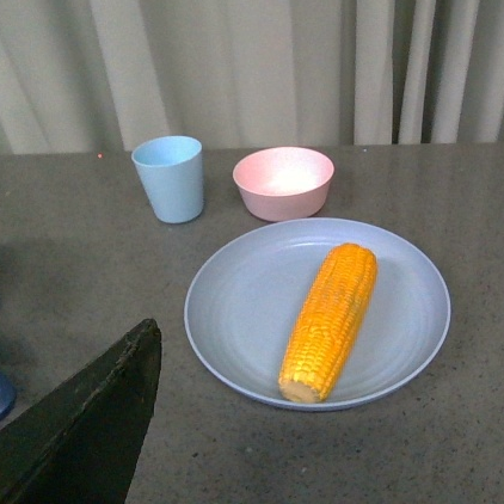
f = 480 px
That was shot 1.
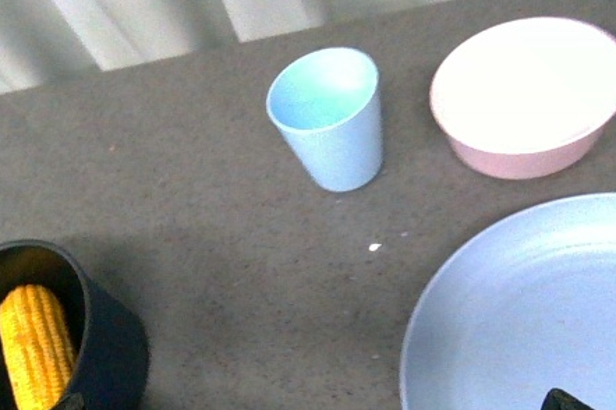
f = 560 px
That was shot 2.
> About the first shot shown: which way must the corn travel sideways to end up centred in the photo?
left
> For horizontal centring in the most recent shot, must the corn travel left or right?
right
